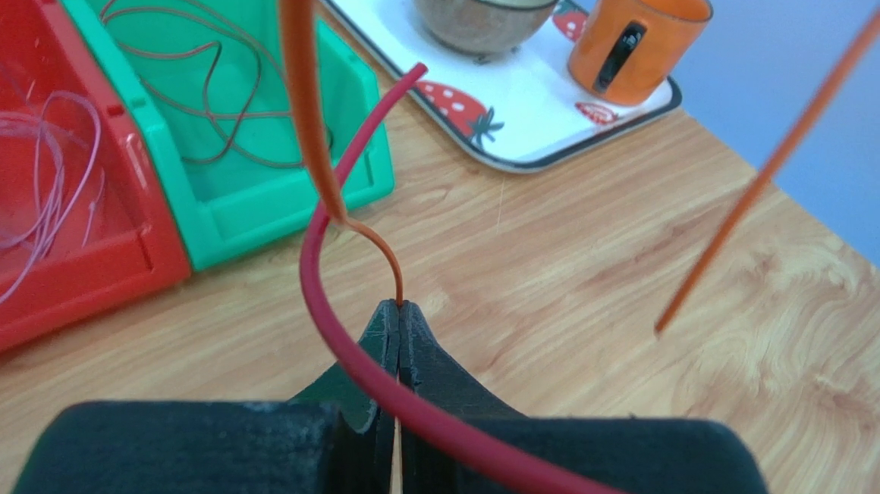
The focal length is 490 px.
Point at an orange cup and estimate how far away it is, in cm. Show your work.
Location: (649, 18)
Edges: (595, 7), (676, 63)
Size in pixels = √((676 - 595)² + (63 - 7)²) = 98 px
Physical size ≈ 8.1 cm
Depth = focal length × physical size / size in pixels = 490 × 8.1 / 98 = 40.5 cm
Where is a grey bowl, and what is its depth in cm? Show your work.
Location: (483, 13)
Edges: (421, 16), (549, 16)
Size in pixels = 549 - 421 = 128 px
Physical size ≈ 10.3 cm
Depth = focal length × physical size / size in pixels = 490 × 10.3 / 128 = 39.4 cm
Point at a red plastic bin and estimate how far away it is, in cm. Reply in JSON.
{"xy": [1, 13], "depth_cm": 25.2}
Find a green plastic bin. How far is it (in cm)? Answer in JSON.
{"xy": [240, 202], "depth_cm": 23.6}
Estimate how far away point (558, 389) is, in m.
0.266
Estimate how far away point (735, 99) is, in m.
0.486
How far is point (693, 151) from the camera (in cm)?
43.3
